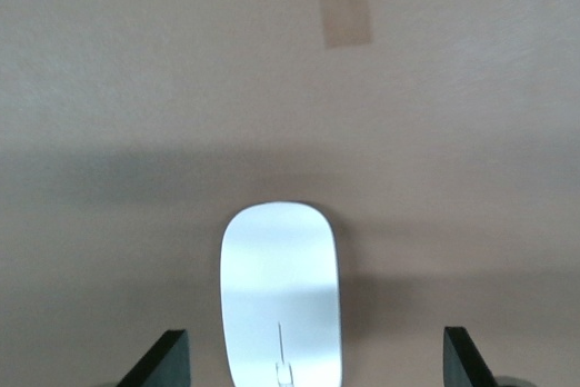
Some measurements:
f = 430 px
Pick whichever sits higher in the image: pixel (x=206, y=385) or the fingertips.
the fingertips
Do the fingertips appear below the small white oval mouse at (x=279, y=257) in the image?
yep
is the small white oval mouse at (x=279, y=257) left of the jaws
yep
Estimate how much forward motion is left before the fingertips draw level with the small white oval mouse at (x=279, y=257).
4.9 cm
